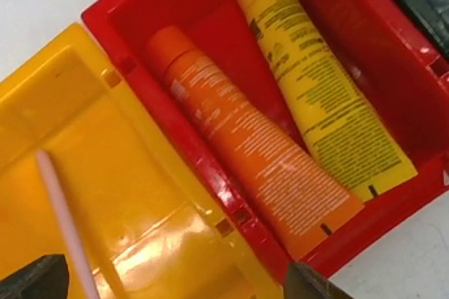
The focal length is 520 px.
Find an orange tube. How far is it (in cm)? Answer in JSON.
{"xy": [251, 148], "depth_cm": 27.1}
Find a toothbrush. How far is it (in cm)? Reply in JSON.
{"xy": [89, 285], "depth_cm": 28.4}
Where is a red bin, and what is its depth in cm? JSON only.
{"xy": [415, 64], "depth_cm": 23.6}
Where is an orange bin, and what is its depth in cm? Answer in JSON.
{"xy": [11, 154], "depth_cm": 29.6}
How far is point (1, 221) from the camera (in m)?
0.29
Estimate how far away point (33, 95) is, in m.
0.27
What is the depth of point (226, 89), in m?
0.28
